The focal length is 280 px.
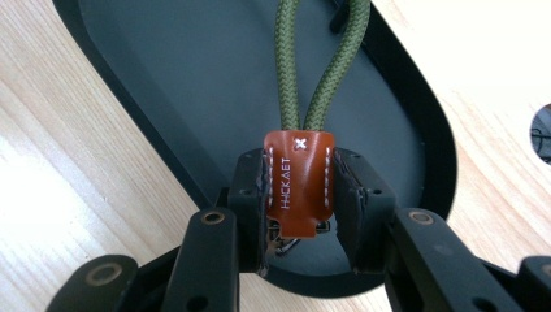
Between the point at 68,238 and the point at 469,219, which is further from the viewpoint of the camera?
the point at 469,219

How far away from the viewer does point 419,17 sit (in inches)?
8.01

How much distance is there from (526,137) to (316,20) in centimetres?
18.0

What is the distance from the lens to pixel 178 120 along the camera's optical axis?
0.19m

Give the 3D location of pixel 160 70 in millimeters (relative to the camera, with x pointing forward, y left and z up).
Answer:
(185, 75, 56)

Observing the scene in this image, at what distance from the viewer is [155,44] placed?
7.30 inches

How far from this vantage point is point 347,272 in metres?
0.19

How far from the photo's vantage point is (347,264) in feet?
0.63

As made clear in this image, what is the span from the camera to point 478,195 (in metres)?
0.21

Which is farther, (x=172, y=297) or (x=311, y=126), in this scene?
(x=311, y=126)

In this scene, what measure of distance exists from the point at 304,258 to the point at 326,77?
0.439 ft

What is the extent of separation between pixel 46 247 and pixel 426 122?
257mm

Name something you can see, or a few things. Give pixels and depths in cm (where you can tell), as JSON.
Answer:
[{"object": "green cord", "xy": [286, 68]}, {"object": "dark oval tray", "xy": [161, 78], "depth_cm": 18.5}]

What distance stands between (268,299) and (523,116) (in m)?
0.23

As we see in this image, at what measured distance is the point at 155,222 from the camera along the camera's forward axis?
0.599 feet

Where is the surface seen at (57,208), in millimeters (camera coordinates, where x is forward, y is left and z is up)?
(177, 137, -33)

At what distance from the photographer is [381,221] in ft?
0.24

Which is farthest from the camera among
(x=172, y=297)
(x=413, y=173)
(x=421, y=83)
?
(x=413, y=173)
